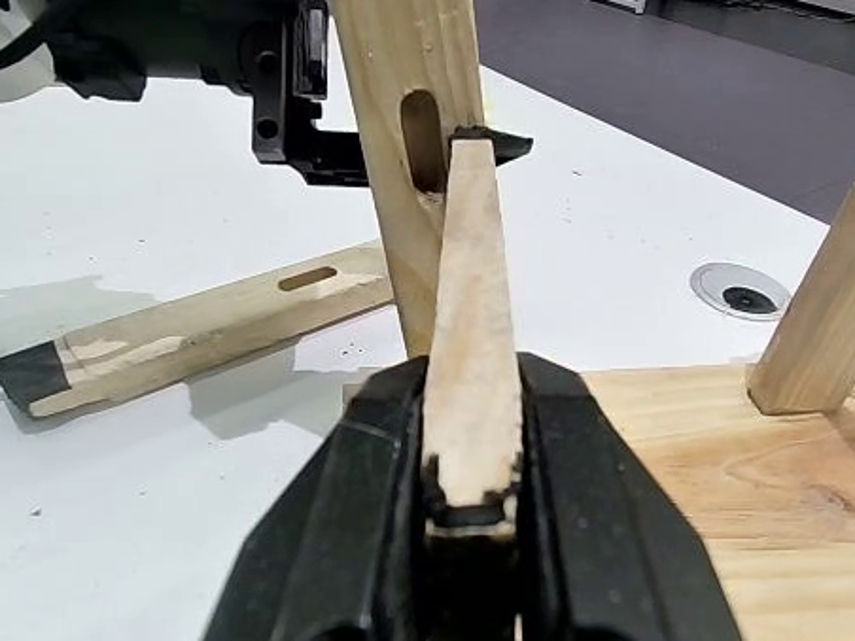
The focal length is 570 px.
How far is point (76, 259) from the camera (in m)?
0.320
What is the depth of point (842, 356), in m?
0.233
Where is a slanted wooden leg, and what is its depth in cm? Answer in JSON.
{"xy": [398, 17], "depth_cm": 14.2}
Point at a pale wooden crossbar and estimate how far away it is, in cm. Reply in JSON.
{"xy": [471, 303], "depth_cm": 9.2}
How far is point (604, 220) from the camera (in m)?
0.410
